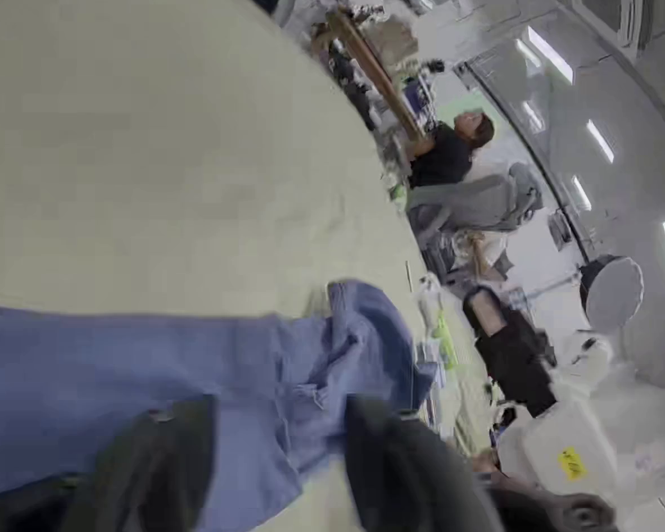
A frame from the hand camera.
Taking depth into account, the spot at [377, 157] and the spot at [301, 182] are 74 cm apart.
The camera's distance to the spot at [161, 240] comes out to 18 cm.
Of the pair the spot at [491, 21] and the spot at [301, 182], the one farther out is the spot at [491, 21].
